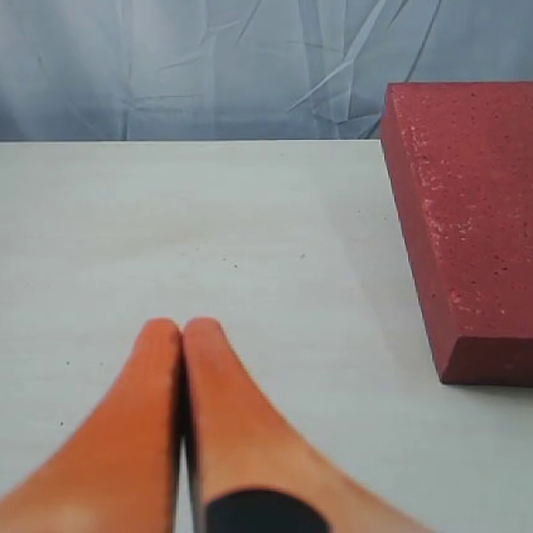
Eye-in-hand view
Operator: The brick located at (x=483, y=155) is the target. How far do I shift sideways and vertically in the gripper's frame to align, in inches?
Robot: Right by 8.3 in; down by 2.0 in
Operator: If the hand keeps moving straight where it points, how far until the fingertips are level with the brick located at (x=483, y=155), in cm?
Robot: Roughly 31.7 cm
